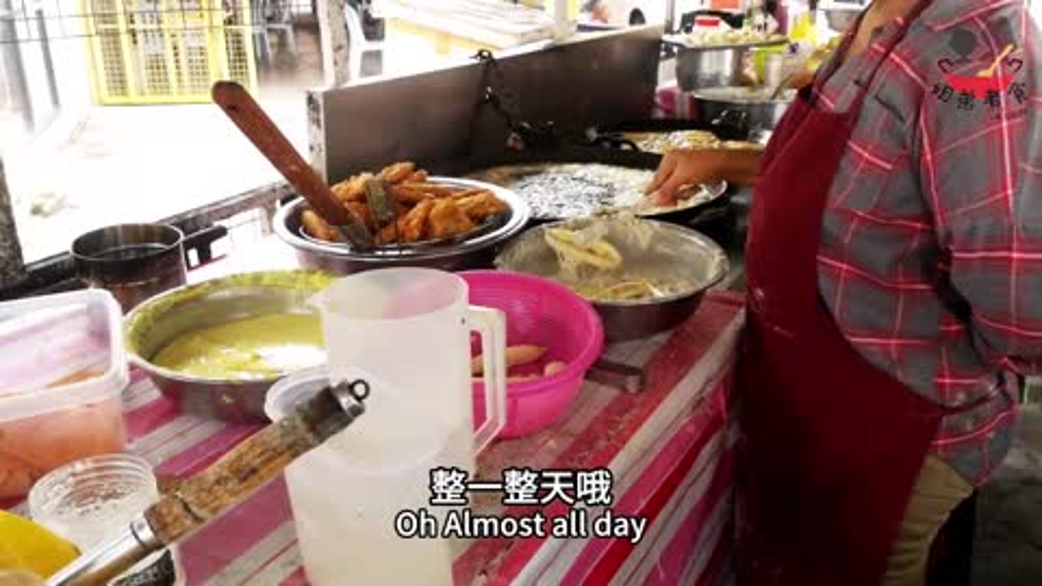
depth to the wooden utensil at [287, 161] (m): 1.75
the metal pot at [404, 255] z distance from camera (m): 1.86
Euclidean distance the wooden utensil at [287, 161] to the yellow batter in bowl at [248, 348] (m): 0.26
distance from the metal pot at [404, 255] to the plastic pitcher at [420, 348] (m): 0.52
sensor-to-plastic pitcher at [420, 348] distance (m): 1.35
